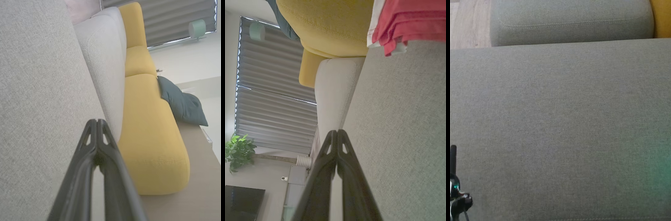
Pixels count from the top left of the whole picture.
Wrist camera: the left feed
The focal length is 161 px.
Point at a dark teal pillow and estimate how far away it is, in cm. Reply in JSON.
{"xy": [183, 103], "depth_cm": 127.7}
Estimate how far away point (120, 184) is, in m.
0.061
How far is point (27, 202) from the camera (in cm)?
16.3
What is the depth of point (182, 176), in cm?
77.8
